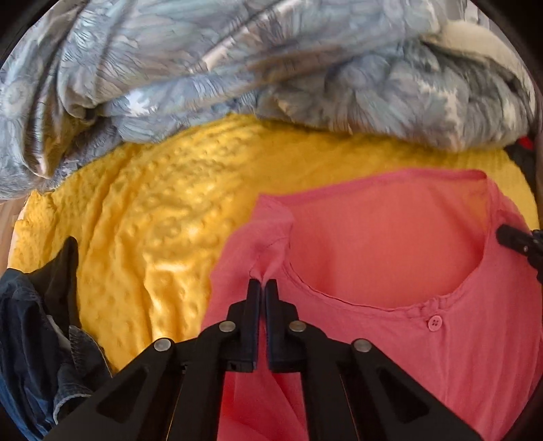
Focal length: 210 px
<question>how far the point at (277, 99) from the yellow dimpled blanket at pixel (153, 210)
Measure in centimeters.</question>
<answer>About 17.4 centimetres apart.</answer>
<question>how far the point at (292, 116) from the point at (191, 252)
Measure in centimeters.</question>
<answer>About 16.7 centimetres apart.</answer>
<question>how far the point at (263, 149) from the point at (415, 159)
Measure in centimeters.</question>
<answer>About 17.9 centimetres apart.</answer>
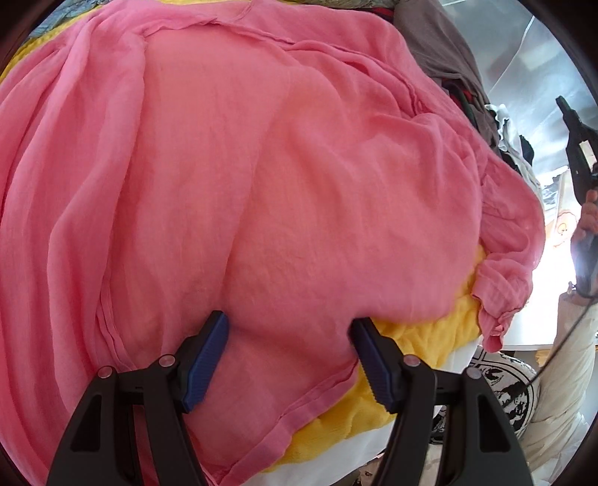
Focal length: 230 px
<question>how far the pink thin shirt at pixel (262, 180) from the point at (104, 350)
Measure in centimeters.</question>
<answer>About 12.0 centimetres apart.</answer>
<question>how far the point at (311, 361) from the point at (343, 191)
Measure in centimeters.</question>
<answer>About 8.6 centimetres apart.</answer>
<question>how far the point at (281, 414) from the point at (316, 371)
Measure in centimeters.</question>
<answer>About 2.8 centimetres apart.</answer>
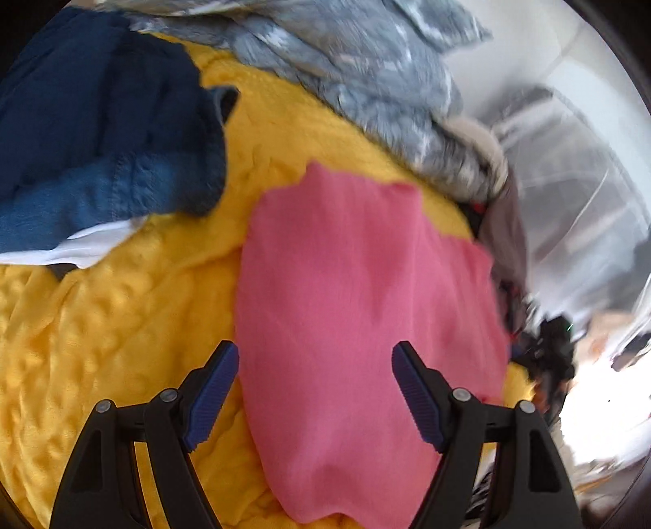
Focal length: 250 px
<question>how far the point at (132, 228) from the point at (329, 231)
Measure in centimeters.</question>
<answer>About 12.6 centimetres apart.</answer>
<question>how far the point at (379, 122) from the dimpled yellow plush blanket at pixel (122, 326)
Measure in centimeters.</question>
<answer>About 47.1 centimetres apart.</answer>
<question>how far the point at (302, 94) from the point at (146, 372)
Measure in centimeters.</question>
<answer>About 46.7 centimetres apart.</answer>
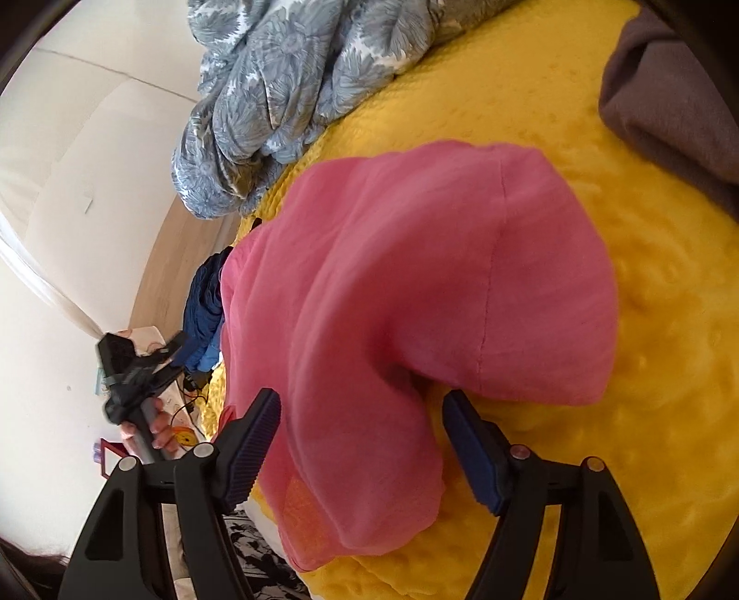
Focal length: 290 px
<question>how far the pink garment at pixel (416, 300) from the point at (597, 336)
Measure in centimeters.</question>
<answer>About 6.4 centimetres apart.</answer>
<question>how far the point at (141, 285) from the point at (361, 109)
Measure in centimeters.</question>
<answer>About 117.0 centimetres apart.</answer>
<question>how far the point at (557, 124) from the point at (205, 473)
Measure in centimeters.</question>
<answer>About 23.5 centimetres apart.</answer>
